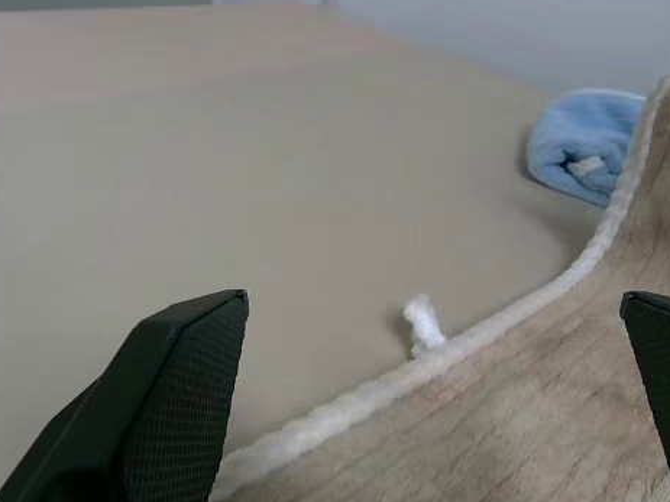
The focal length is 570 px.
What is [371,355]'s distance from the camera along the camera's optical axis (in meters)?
0.207

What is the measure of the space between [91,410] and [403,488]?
0.374 feet

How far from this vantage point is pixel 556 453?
176 millimetres

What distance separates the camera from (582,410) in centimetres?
19.5

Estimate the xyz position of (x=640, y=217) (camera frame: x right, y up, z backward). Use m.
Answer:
(0.154, 0.017, -0.277)

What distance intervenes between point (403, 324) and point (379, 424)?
0.188ft

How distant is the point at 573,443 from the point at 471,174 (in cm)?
22.6

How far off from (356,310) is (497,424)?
7.1 centimetres

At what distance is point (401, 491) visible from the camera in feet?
0.513

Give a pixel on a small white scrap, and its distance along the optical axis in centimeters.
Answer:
(421, 324), 21.8 centimeters

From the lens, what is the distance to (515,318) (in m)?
0.235

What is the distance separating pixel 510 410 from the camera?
189 mm

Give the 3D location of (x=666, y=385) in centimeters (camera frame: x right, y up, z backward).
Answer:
(5.2, -2.1, -8.5)

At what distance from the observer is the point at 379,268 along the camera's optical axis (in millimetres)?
257

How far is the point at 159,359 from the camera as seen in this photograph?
7.1 cm

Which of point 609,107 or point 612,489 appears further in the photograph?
point 609,107

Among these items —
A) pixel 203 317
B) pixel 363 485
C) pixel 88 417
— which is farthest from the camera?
pixel 363 485

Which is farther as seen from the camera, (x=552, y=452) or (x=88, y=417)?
(x=552, y=452)
